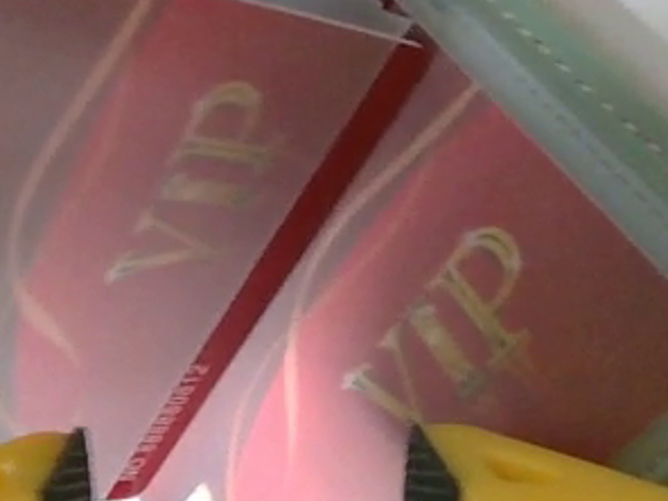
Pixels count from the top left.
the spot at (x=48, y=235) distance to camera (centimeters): 9
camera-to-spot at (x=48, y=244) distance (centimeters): 9
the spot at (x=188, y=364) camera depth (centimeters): 12
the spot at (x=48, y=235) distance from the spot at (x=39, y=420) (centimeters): 3
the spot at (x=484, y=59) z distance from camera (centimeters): 9
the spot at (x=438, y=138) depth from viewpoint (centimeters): 10
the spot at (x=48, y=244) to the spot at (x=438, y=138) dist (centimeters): 4
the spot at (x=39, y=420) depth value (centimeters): 11
